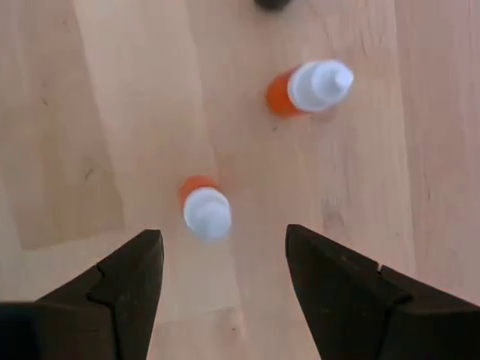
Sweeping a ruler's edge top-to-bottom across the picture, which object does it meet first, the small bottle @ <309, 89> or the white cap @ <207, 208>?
The small bottle.

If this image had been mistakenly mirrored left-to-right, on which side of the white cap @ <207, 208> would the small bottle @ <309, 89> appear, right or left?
Left.

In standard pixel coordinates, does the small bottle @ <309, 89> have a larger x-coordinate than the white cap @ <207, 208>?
Yes.

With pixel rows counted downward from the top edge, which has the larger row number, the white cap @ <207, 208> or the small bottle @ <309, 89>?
The white cap.

